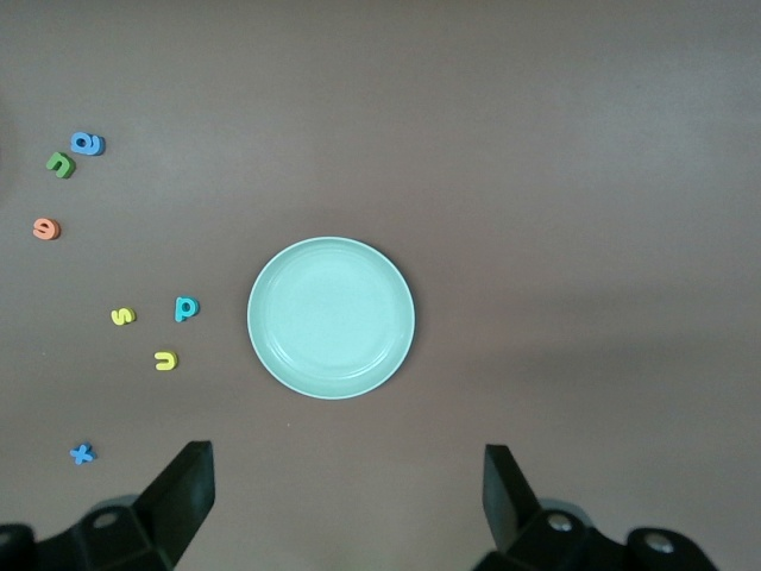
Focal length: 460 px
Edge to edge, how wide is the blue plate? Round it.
8 inches
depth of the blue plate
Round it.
22 inches
